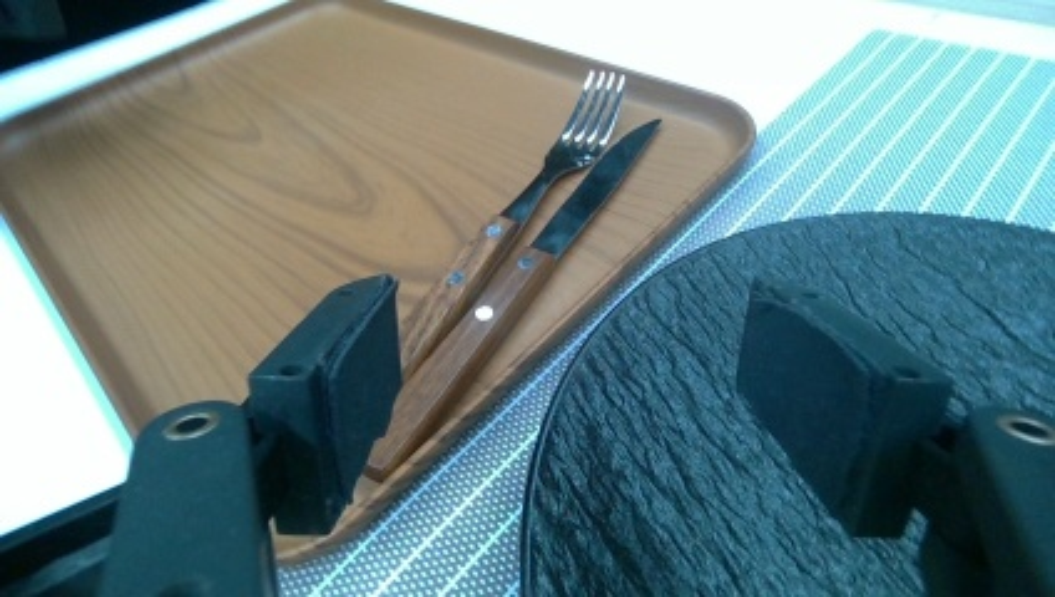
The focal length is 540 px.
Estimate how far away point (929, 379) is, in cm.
6.6
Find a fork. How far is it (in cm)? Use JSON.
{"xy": [583, 138], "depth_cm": 25.5}
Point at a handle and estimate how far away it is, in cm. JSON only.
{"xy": [441, 379], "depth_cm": 16.5}
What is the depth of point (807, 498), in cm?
13.3
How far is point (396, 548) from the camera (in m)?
0.146
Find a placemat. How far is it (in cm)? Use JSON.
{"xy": [914, 133], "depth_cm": 23.9}
